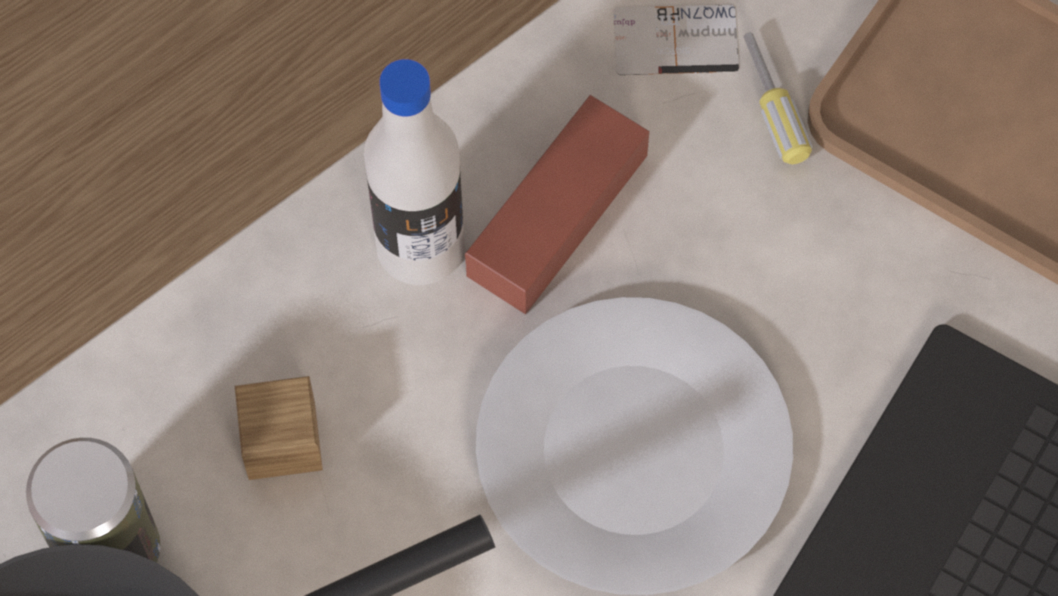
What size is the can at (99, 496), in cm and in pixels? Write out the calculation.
Physical span ≈ 7.4 cm
Opposite edges: (27, 486), (146, 503)
Span in pixels = √((146 - 27)² + (503 - 486)²) = 120 px
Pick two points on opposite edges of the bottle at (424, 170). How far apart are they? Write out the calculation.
Physical span ≈ 5.9 cm
Opposite edges: (366, 177), (459, 166)
Span in pixels = √((459 - 366)² + (177 - 166)²) = 94 px
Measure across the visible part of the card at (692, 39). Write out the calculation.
Physical span ≈ 8.5 cm
Opposite edges: (615, 41), (736, 38)
Span in pixels = √((736 - 615)² + (41 - 38)²) = 121 px
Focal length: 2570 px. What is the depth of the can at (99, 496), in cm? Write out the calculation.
Depth = focal length × physical span / span in pixels = 2570 × 7.4 / 120 = 158.5 cm
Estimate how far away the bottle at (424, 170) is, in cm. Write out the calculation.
Depth = focal length × physical span / span in pixels = 2570 × 5.9 / 94 = 161.3 cm
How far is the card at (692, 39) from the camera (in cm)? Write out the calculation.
Depth = focal length × physical span / span in pixels = 2570 × 8.5 / 121 = 180.5 cm
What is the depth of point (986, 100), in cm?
178.9
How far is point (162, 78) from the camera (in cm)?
259.9
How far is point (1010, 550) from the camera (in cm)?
164.6
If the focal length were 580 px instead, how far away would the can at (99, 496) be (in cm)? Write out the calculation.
Depth = focal length × physical span / span in pixels = 580 × 7.4 / 120 = 35.8 cm
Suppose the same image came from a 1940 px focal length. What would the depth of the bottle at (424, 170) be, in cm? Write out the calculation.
Depth = focal length × physical span / span in pixels = 1940 × 5.9 / 94 = 121.8 cm
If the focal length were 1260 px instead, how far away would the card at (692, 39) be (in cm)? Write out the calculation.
Depth = focal length × physical span / span in pixels = 1260 × 8.5 / 121 = 88.5 cm
